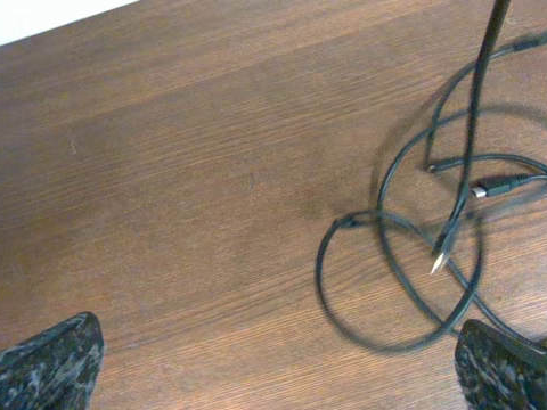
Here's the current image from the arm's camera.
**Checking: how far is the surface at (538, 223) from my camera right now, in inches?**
13.6 in

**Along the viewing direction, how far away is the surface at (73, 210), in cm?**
41.9 cm

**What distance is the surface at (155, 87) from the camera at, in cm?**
45.0 cm

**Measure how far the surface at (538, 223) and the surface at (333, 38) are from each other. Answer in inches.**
11.8 in

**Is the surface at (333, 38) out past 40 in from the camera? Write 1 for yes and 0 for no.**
0

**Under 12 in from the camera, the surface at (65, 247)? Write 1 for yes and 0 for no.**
0

